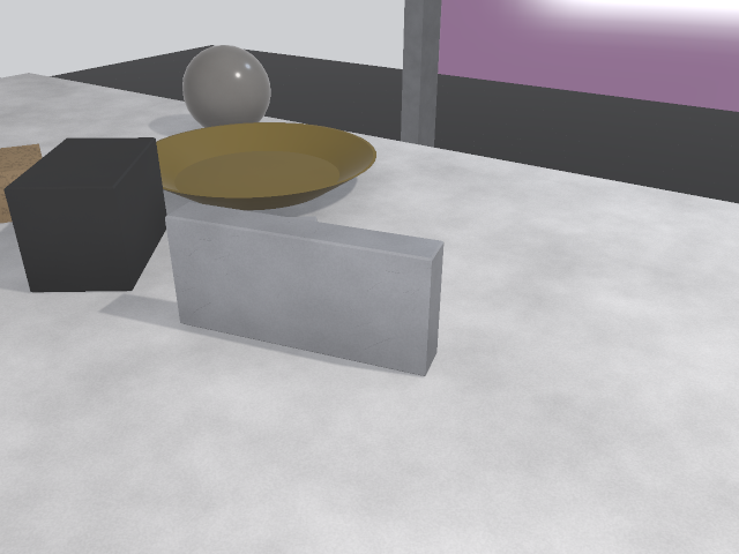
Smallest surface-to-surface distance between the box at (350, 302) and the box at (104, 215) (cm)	3.8
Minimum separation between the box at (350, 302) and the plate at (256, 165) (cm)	8.6
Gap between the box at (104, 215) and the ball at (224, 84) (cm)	15.9
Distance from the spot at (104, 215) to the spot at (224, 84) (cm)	23.9
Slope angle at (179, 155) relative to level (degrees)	33
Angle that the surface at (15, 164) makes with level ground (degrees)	1
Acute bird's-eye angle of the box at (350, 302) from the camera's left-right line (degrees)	20
